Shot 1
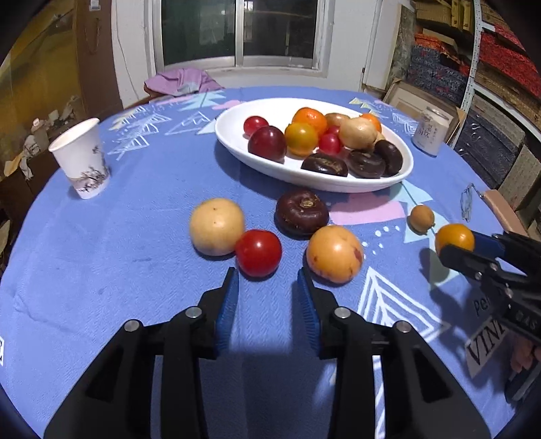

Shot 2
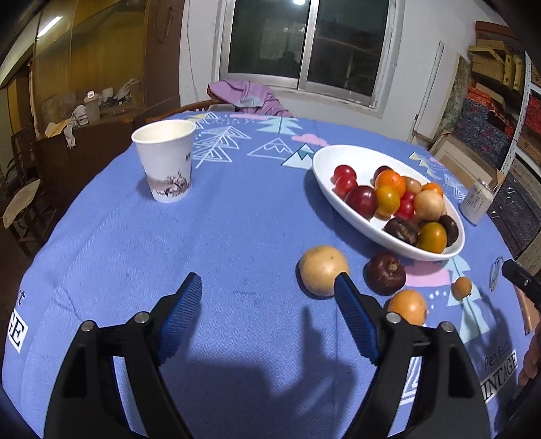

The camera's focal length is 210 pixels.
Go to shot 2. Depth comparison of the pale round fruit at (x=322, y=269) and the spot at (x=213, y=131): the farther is the spot at (x=213, y=131).
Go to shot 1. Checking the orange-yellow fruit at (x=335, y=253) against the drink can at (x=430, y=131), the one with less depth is the orange-yellow fruit.
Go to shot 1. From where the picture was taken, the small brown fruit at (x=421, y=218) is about 16 cm away.
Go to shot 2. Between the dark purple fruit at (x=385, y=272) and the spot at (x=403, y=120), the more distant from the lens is the spot at (x=403, y=120).
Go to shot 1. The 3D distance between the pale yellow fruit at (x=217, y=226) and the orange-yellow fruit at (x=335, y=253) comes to 8 cm.
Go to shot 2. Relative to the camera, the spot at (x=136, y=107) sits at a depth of 80 cm.
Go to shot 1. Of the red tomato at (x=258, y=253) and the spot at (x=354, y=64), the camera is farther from the spot at (x=354, y=64).
